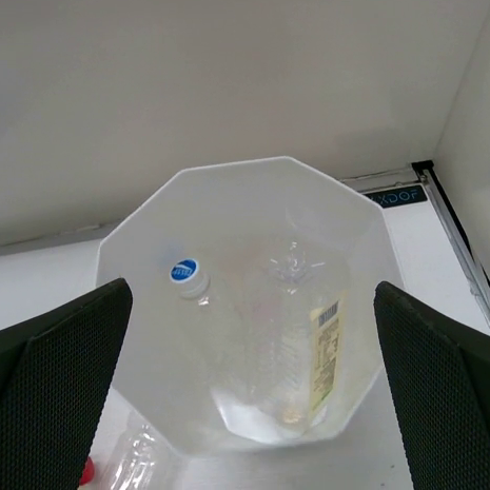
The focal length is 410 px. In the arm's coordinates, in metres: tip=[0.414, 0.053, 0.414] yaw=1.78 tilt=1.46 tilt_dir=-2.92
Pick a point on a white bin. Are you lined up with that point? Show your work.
White bin: pixel (209, 204)
Going straight down, the gripper lands at: (292, 441)
Gap right in the picture ≈ -0.058 m
Gap up in the picture ≈ 0.150 m
Picture right, in the arm's axes = (cos(yaw), sin(yaw)) = (cos(1.78), sin(1.78)) = (-0.208, 0.978)
Picture up, in the arm's axes = (-sin(yaw), cos(yaw)) = (-0.978, -0.208)
Move = gap right × picture right + gap up × picture up = -0.058 × (-0.208, 0.978) + 0.150 × (-0.978, -0.208) = (-0.135, -0.088) m
Goal = tip + move = (0.414, 0.053) + (-0.135, -0.088) = (0.279, -0.035) m
Length of the move = √((-0.135)² + (-0.088)²) = 0.161 m
Lined up (within 0.02 m)? 0.161 ≥ 0.02, so no
